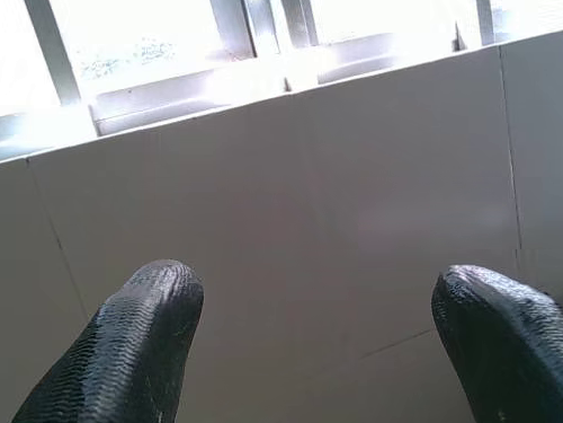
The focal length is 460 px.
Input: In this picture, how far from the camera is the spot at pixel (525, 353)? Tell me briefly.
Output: Close to 67 millimeters.
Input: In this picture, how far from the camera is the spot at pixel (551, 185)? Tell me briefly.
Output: Close to 420 millimeters.
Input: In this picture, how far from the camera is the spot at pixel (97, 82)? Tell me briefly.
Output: Close to 398 millimeters.
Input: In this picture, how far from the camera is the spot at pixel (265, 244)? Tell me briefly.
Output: Close to 351 millimeters.
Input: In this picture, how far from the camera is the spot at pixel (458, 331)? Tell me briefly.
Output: Close to 89 millimeters.
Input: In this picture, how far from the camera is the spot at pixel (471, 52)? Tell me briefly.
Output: Close to 376 millimeters.
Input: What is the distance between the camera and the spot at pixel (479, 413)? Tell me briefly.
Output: Roughly 81 millimeters.
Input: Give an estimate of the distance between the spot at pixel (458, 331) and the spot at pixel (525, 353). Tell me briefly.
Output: About 22 millimeters.
